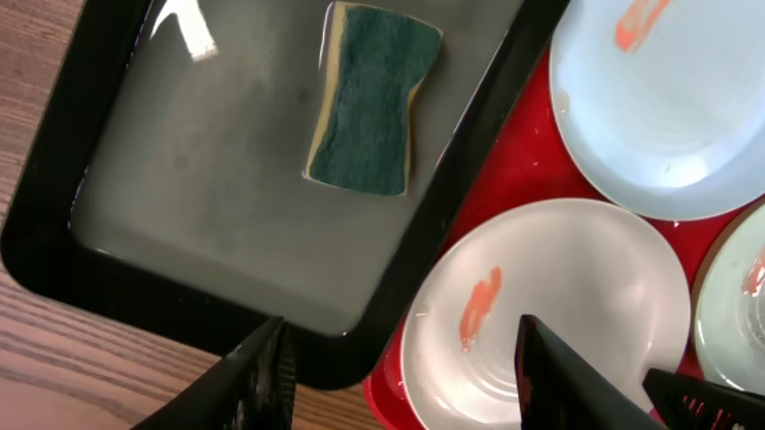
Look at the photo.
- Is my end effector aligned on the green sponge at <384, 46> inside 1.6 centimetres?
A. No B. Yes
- A
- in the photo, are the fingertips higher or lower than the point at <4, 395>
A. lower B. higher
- B
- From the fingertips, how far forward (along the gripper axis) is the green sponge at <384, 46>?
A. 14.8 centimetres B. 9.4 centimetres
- A
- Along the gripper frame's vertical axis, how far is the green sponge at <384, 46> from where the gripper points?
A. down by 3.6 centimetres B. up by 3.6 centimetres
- B
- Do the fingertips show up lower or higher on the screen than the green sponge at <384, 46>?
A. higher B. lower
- B
